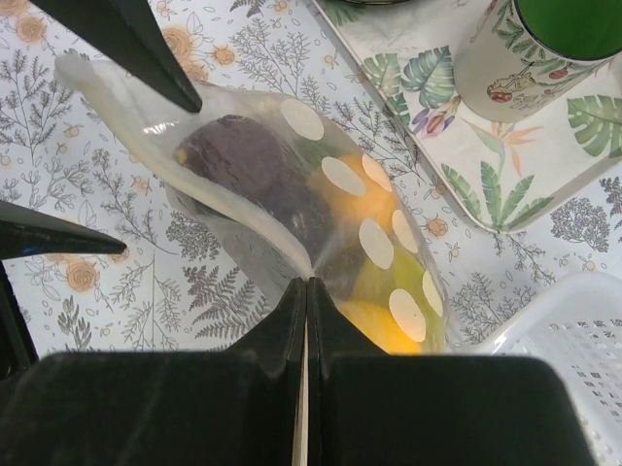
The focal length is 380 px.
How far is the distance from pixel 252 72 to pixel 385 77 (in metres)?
0.135

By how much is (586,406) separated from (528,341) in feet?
0.255

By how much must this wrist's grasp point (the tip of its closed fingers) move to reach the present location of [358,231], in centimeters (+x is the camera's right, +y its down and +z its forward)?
(2.5, -2.2, 4.4)

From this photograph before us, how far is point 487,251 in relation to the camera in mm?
368

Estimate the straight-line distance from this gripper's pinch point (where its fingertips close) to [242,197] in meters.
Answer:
0.050

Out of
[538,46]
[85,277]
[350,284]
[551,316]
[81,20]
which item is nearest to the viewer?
[81,20]

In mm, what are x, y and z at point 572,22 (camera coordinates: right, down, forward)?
(220, -180, 317)

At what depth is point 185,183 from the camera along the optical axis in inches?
6.39

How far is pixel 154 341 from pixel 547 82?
39.9 cm

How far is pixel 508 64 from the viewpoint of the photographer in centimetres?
30.4

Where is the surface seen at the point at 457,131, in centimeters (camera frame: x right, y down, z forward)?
(14.5, -10.5, 37.8)

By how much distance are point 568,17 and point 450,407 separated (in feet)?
1.330

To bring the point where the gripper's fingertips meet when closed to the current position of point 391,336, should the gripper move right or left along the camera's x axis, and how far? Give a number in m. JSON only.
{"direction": "right", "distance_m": 0.039}

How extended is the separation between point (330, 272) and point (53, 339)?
0.309 m

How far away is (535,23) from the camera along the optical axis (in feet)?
0.970

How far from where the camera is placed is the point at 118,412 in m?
0.031

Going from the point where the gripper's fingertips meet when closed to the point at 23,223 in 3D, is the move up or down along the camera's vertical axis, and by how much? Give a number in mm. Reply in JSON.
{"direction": "up", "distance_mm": 24}

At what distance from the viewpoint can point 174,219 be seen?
36.2cm

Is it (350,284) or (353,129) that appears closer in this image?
(350,284)

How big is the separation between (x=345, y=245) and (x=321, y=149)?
0.056 m

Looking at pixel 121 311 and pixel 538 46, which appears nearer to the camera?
pixel 538 46

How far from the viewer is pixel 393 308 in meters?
0.191

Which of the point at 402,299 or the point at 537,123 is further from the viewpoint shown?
the point at 537,123

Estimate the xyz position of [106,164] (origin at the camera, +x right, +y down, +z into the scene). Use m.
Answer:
(-0.198, -0.070, 0.367)

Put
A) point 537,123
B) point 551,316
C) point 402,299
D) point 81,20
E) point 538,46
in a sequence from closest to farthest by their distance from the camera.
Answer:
point 81,20 < point 402,299 < point 538,46 < point 551,316 < point 537,123

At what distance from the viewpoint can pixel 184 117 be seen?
180 millimetres

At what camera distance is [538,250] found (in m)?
0.370
